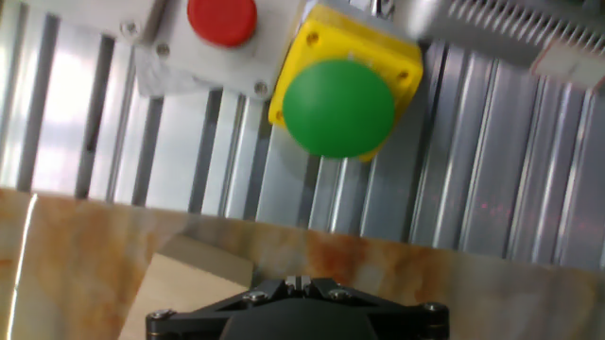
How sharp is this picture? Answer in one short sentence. The picture is rather blurry, with soft edges on most things.
How much distance separates the camera from the green button @ (337, 107)? A rough figure will do. Answer in a sentence. It's 22 centimetres away.
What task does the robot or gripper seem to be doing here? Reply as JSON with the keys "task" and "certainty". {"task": "possibly moving in to press a button", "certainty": "low"}
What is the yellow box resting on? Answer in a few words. a ridged metal surface
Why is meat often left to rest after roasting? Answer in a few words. so it keeps its juices
Estimate depth: the spot at pixel (87, 48). A rough figure will do. Tell me briefly. Depth: 30 centimetres.
